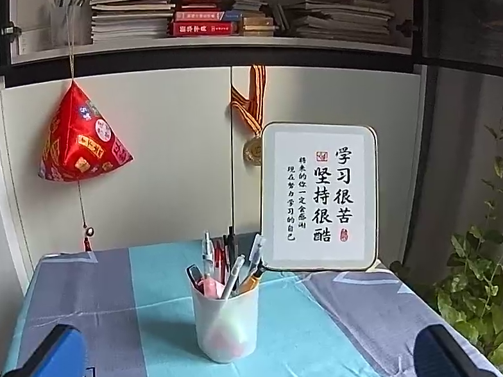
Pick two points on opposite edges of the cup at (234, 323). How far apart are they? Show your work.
Physical span ≈ 7.1 cm
Opposite edges: (196, 325), (257, 323)
Span in pixels = √((257 − 196)² + (325 − 323)²) = 61 px
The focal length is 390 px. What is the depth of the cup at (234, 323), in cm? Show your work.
Distance = focal length × physical span / span in pixels = 390 × 7.1 / 61 = 45.4 cm
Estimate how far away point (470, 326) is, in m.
0.640
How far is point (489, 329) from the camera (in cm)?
70.9
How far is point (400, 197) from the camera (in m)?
1.101
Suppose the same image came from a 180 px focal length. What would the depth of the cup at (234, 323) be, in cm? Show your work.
Distance = focal length × physical span / span in pixels = 180 × 7.1 / 61 = 21.0 cm
